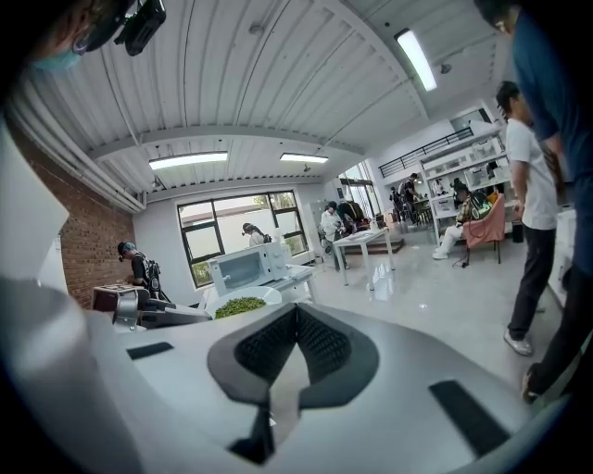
**Question:** Is the peas at 238,305 or the point at 323,110 the nearer one?
**Answer:** The peas at 238,305.

**Question:** Is the point at 261,277 or the point at 188,228 the nearer one?
**Answer:** The point at 261,277.

**Question:** Is the point at 385,302 or the point at 346,115 the nearer one?
**Answer:** The point at 385,302.

**Question:** How far does the point at 407,258 lie from the point of view of this shot?
**Answer:** About 6.7 feet.

**Question:** At what distance from the camera does the point at 305,118 appear?
**Answer:** About 5.9 feet.

